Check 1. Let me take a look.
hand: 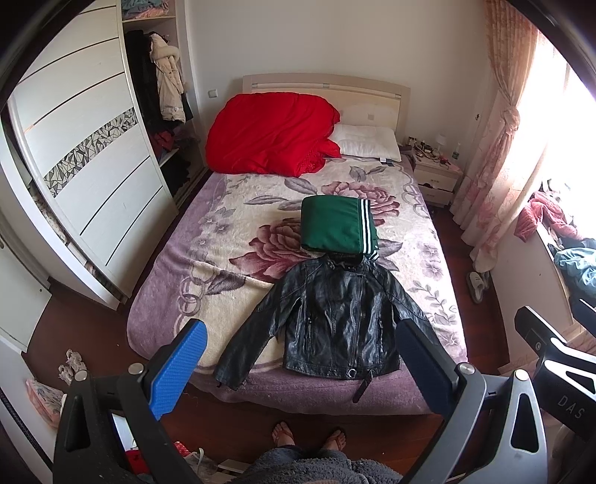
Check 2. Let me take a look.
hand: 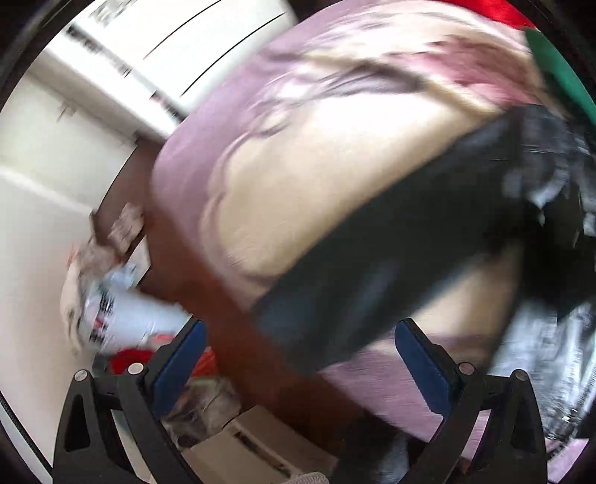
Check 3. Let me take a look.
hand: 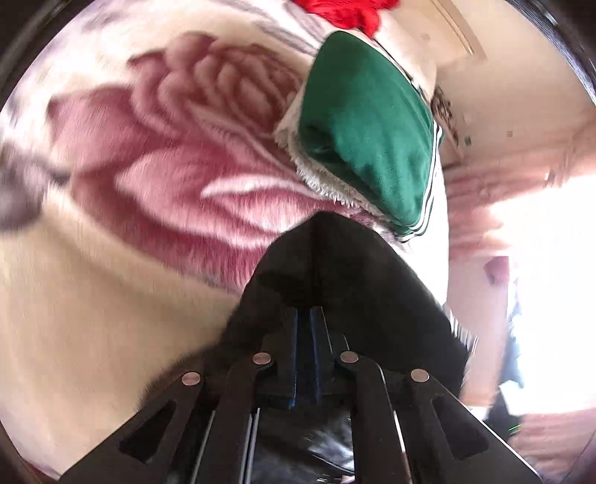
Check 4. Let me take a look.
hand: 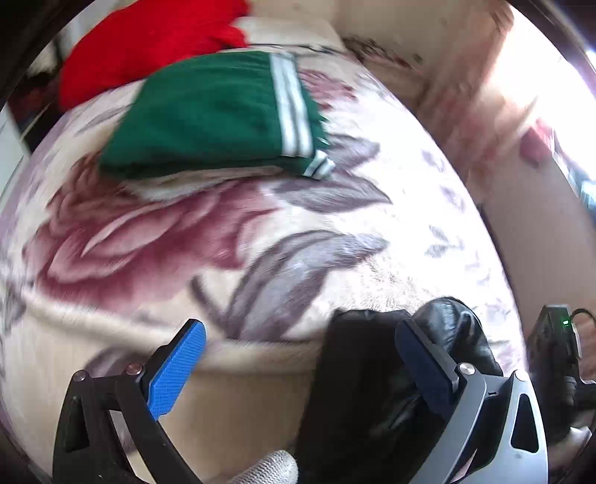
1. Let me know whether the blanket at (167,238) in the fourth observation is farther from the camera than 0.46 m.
no
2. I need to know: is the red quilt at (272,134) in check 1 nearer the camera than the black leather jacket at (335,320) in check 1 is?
no
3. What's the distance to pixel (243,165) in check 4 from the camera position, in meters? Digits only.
0.28
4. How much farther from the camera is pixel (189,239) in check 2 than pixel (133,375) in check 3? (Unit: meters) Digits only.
0.19
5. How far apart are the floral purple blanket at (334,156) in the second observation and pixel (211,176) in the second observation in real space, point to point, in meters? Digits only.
0.20
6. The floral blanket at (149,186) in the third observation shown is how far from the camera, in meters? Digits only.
0.18
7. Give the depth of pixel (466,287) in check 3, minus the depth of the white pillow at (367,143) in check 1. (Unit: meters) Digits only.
-0.37
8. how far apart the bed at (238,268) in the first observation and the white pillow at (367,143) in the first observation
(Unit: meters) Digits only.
1.37
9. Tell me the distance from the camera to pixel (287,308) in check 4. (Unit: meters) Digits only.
0.25
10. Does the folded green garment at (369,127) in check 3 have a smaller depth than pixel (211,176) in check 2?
yes
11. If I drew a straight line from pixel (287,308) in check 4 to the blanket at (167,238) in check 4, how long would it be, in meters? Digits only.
0.18
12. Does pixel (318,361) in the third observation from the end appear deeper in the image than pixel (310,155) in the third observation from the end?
no
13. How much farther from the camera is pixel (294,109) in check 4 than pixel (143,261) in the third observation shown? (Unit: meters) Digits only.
0.11
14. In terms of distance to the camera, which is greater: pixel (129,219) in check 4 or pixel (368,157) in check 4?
pixel (368,157) in check 4
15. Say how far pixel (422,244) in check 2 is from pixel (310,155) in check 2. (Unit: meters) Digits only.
0.17
